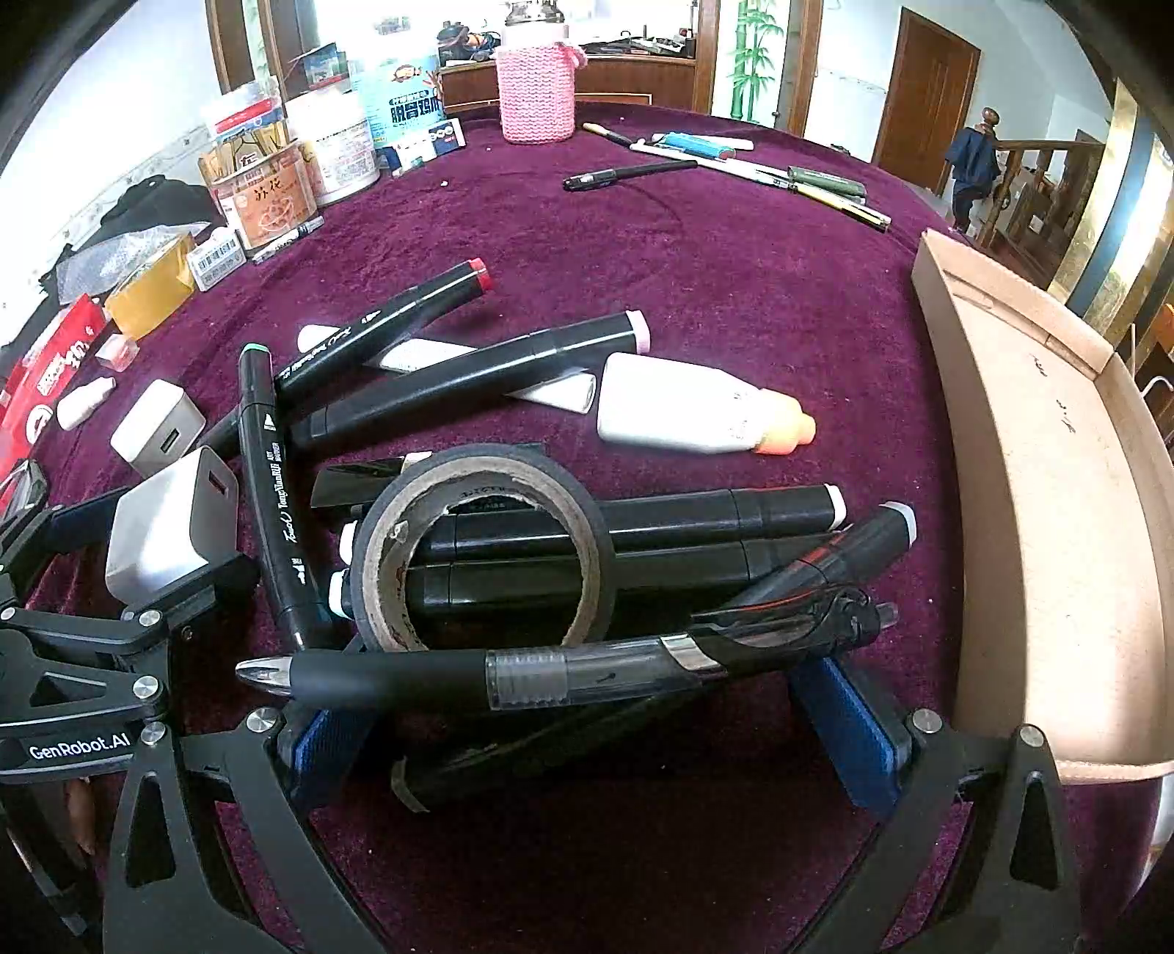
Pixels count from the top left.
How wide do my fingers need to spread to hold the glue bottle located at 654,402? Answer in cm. 2.6 cm
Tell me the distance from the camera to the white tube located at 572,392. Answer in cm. 14.5 cm
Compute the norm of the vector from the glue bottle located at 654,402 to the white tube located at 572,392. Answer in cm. 3.3 cm
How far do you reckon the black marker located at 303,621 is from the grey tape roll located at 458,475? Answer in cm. 5.9 cm
